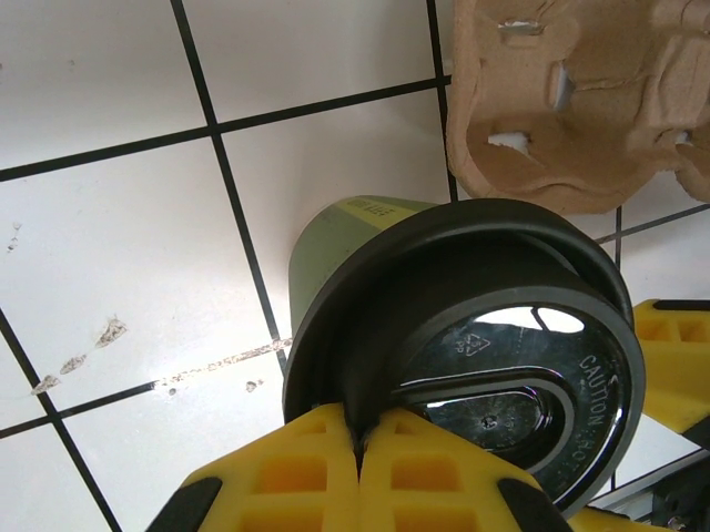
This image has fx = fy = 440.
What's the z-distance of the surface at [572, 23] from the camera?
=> roughly 19.4 cm
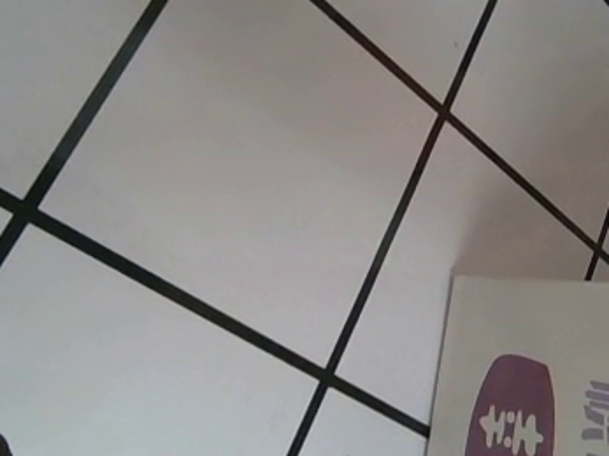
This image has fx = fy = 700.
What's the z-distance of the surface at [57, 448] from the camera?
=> roughly 17.3 cm
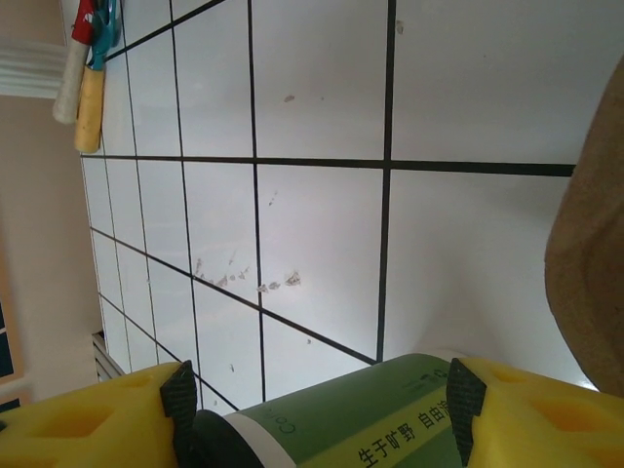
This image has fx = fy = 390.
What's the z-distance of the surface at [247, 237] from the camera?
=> roughly 26.3 cm
